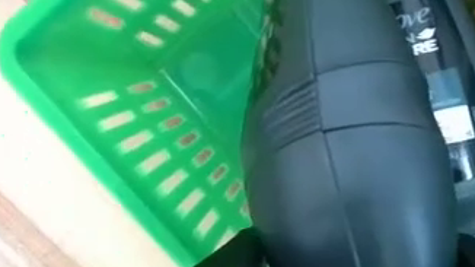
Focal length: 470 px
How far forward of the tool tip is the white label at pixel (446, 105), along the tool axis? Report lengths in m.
0.020 m.
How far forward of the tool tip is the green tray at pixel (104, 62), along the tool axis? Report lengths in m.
0.033 m.
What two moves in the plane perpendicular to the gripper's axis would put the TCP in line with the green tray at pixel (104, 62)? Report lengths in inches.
Left 2.6 in; up 1.5 in.
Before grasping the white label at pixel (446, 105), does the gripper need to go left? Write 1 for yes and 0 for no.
0
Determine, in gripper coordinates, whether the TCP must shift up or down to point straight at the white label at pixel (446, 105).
Up.
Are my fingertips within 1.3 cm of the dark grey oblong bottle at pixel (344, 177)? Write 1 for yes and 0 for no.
0
